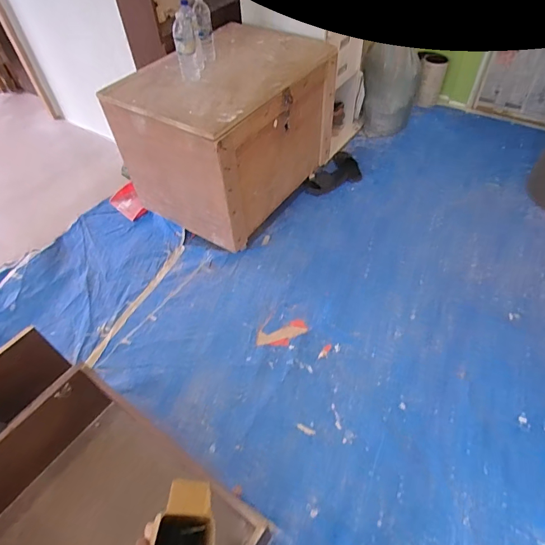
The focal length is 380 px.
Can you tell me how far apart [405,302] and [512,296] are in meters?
0.50

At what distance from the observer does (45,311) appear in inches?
68.47

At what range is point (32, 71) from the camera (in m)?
2.26

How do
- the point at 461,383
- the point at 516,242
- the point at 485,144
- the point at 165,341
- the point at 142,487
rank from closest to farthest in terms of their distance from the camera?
the point at 142,487 → the point at 461,383 → the point at 165,341 → the point at 516,242 → the point at 485,144

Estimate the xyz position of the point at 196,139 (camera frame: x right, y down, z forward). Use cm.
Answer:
(-27.3, -47.8, 137.0)

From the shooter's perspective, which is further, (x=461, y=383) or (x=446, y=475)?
(x=461, y=383)

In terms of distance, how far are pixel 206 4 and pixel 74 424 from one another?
65.81 inches

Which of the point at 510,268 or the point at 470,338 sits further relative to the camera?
the point at 510,268

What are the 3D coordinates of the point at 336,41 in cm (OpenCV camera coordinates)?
(31.4, -113.1, 186.7)

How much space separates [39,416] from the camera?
1.22m

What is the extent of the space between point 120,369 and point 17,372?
1.204 ft

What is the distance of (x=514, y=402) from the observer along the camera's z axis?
1.44 metres

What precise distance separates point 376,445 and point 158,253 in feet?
4.29

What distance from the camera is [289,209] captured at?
212.6 cm

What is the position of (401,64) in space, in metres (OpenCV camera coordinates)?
(0.705, -1.139, 2.083)

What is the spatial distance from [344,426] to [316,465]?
0.591ft

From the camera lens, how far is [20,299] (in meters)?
1.74

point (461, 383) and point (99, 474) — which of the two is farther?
point (461, 383)

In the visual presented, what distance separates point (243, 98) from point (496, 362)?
1.45 m

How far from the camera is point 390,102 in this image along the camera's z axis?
7.380 feet

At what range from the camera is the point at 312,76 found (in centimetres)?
162.3

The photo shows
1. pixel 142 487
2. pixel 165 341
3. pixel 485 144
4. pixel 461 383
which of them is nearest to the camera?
pixel 142 487

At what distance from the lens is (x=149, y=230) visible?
2011 mm
